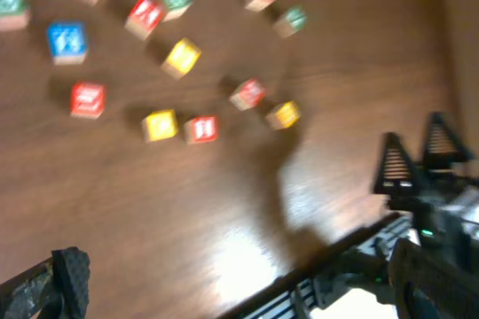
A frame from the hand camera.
**Would the gripper's fingertips be past the blue cube at x=65, y=32 after a 20 centimetres push forward?**
no

**Toward the plain cube at x=89, y=92, does the blue cube at x=65, y=32 need to move up or down in the image?**
down

**Would the gripper have to move left to line up with the blue cube at x=65, y=32?**
yes

**To back the gripper away from the plain cube at x=89, y=92 along the image's horizontal axis, should it move left or right?**
right

